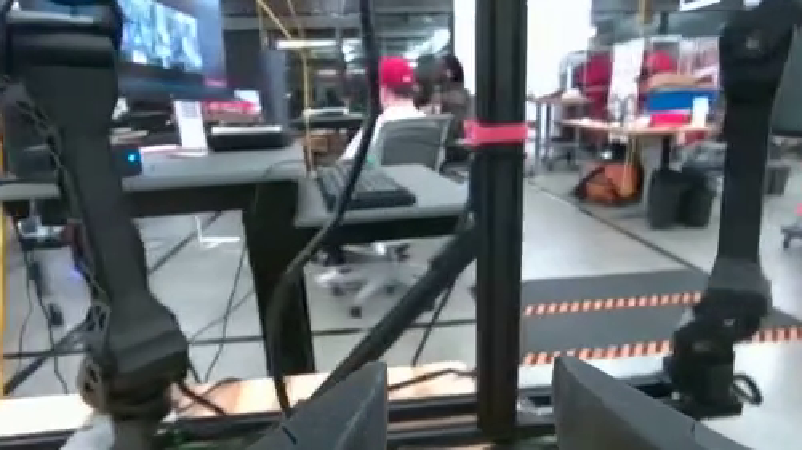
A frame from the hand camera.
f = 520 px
Q1. The dark post at <498, 165>, relative to the gripper: left side or right side?
A1. Right

Q2. Question for the scene: gripper goes 20 inches ahead in its facing direction — is the dark post at <498, 165> still beyond it?
A2. No

